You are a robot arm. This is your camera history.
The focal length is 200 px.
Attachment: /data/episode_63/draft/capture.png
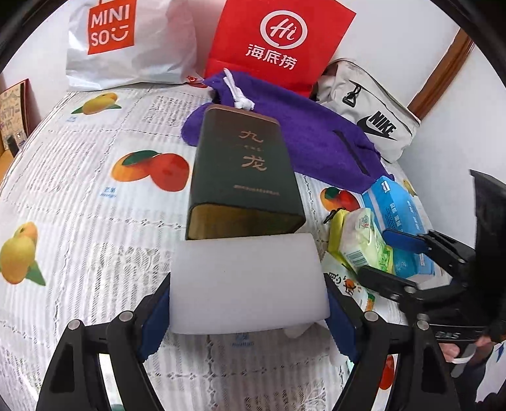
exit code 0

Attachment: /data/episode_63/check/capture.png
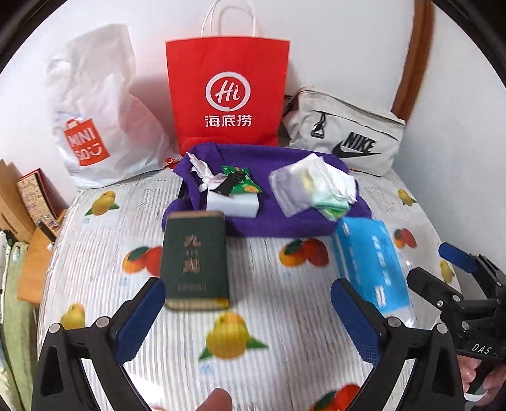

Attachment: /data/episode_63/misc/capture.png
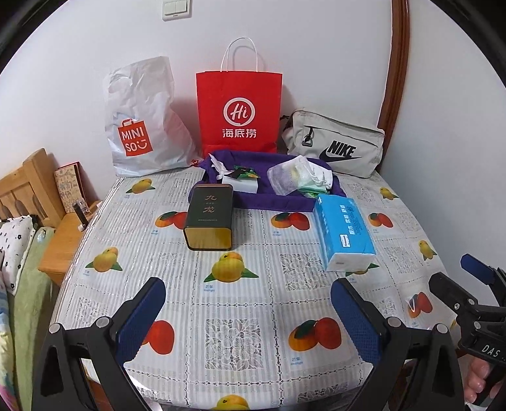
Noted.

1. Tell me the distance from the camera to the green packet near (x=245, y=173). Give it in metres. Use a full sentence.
The green packet near (x=245, y=173) sits 0.457 m from the camera.
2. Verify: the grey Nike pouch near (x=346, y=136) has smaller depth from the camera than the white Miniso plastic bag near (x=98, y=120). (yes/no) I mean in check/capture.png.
No
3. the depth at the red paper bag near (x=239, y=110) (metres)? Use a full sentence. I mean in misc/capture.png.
The red paper bag near (x=239, y=110) is at a depth of 0.506 m.
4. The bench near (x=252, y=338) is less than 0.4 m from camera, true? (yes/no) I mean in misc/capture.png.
Yes
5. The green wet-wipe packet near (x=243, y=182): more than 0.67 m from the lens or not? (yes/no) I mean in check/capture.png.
No
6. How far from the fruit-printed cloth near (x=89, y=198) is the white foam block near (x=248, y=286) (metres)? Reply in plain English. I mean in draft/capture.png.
Straight-line distance, the white foam block near (x=248, y=286) to the fruit-printed cloth near (x=89, y=198): 0.165 m.
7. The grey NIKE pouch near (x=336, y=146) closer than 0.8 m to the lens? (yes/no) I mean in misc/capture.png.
Yes
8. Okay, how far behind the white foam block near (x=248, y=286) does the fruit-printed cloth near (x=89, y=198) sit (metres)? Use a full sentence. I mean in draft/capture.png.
The camera's distance to the fruit-printed cloth near (x=89, y=198) is greater than its distance to the white foam block near (x=248, y=286) by 0.047 m.
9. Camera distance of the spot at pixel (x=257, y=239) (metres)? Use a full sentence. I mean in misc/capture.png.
Measured from the camera, the spot at pixel (x=257, y=239) is 0.376 m away.
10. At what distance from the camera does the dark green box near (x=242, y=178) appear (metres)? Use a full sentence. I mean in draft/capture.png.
The estimated depth of the dark green box near (x=242, y=178) from the camera is 0.130 m.
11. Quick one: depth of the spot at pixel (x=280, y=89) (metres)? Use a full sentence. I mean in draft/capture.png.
The spot at pixel (x=280, y=89) sits 0.352 m from the camera.
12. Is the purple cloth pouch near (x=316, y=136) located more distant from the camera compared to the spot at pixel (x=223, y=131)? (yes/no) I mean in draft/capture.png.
Yes
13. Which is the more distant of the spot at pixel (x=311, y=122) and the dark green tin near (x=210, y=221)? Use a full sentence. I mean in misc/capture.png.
Looking at the spot at pixel (x=311, y=122) and the dark green tin near (x=210, y=221), the one further back is the spot at pixel (x=311, y=122).
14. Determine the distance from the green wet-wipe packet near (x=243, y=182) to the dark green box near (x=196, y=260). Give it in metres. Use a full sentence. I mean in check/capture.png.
The distance from the green wet-wipe packet near (x=243, y=182) to the dark green box near (x=196, y=260) is 0.161 m.
